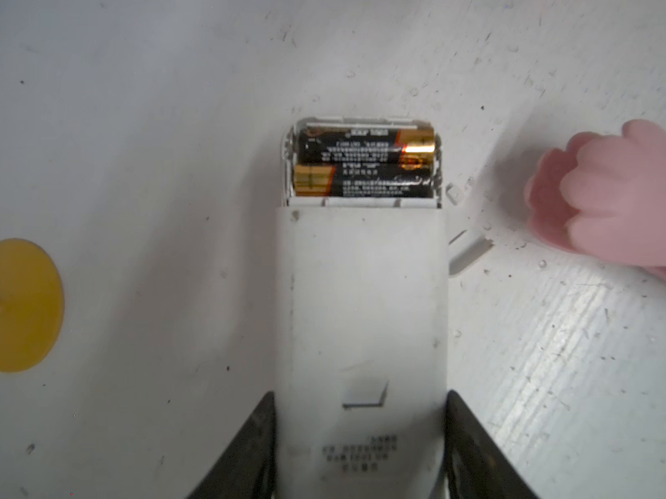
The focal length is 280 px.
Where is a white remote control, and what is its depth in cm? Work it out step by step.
Position in the image: (361, 302)
Edge pixels: (276, 307), (447, 309)
Size in the image = sqrt((447 - 276)**2 + (309 - 307)**2) = 171 px
Actual size ~ 5.1 cm
Distance from the camera = focal length * actual size / size in the image = 280 * 5.1 / 171 = 8.4 cm
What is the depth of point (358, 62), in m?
0.14
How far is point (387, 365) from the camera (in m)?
0.08
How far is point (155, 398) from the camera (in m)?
0.15
